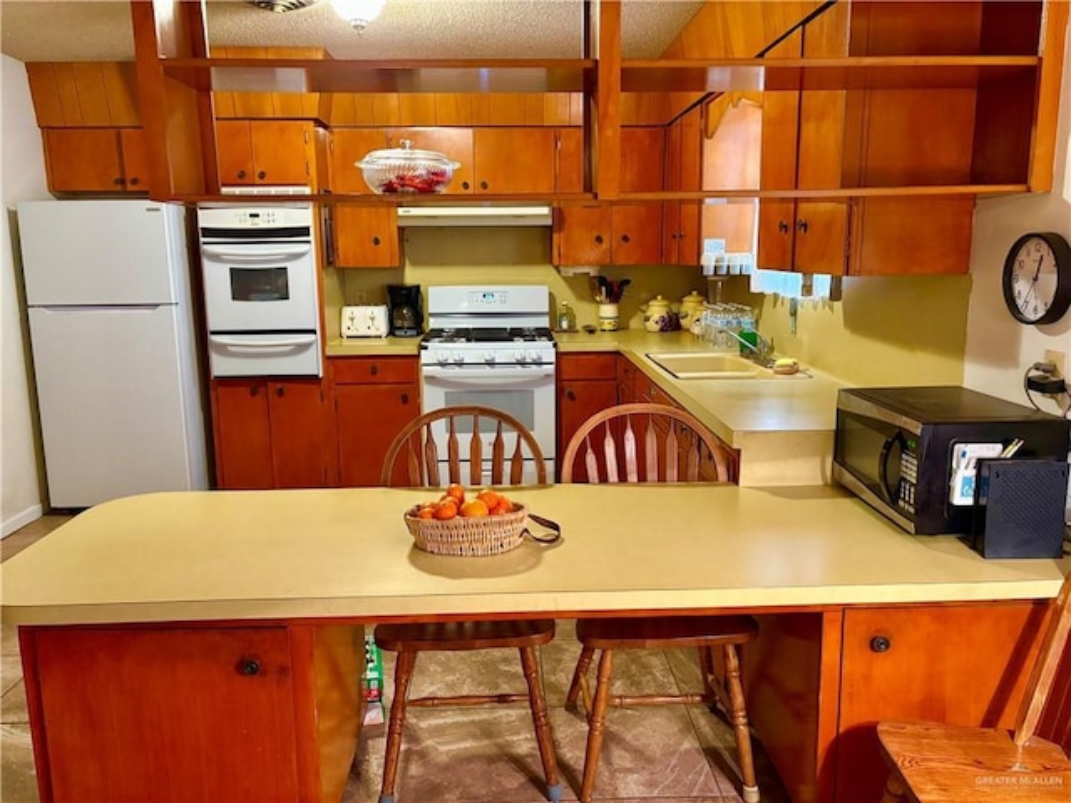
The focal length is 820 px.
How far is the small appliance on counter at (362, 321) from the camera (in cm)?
466.4
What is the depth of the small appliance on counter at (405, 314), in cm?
477.3
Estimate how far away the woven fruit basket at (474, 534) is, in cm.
161.7
